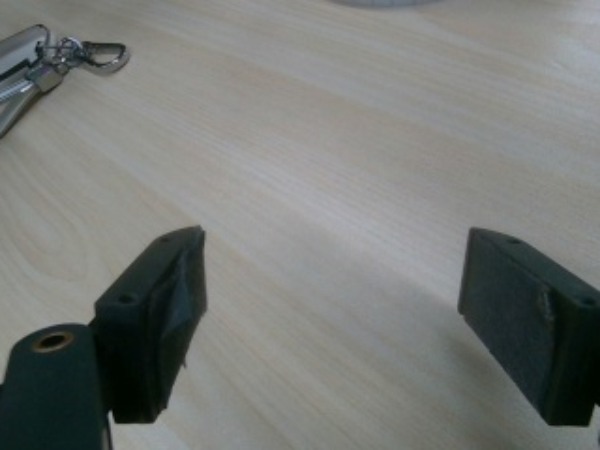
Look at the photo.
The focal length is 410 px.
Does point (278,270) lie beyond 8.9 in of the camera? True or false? False.
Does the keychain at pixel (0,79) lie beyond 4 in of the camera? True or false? True.
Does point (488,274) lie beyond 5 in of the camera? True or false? False.
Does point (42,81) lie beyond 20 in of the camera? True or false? False.
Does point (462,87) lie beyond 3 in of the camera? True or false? True.
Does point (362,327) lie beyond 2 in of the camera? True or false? True.
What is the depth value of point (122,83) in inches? Roughly 9.2 in.
